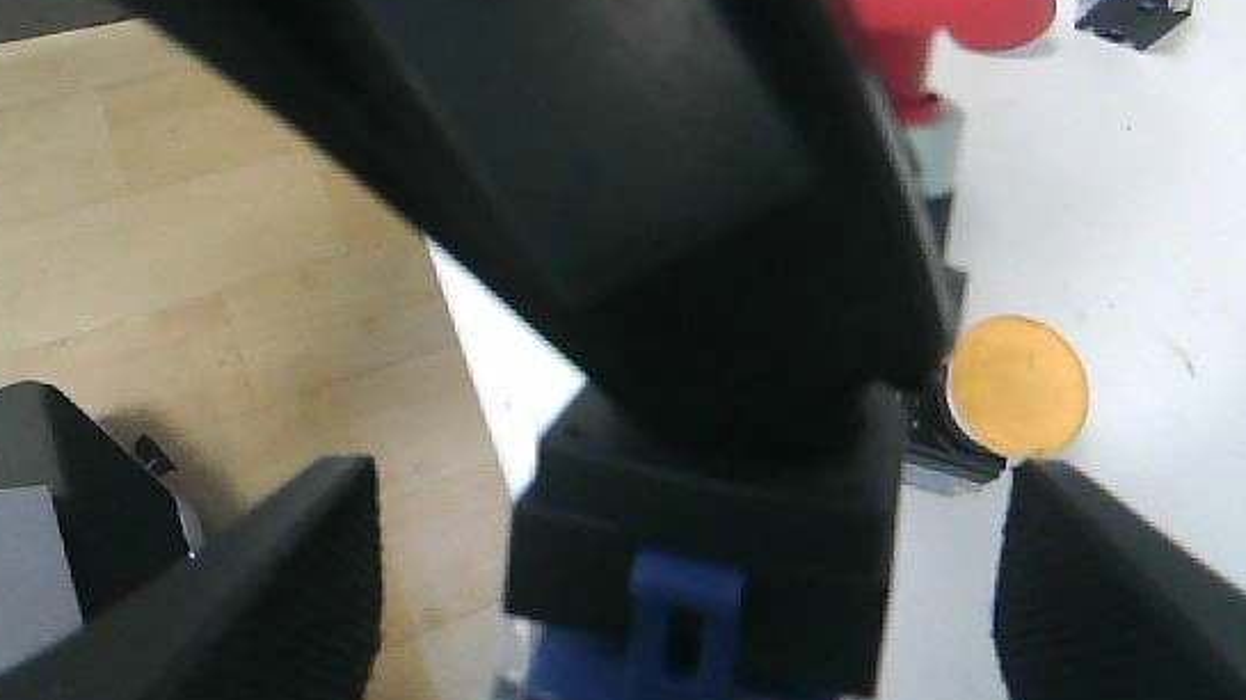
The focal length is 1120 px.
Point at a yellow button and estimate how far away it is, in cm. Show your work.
Location: (1013, 376)
Edges: (949, 386), (1087, 386)
Apparent size = 1087 - 949 = 138 px
Physical size ≈ 3.6 cm
Depth = focal length * physical size / apparent size = 1120 * 3.6 / 138 = 29.2 cm
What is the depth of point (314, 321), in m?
1.04
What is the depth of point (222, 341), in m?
1.02
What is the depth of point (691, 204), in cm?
6.7
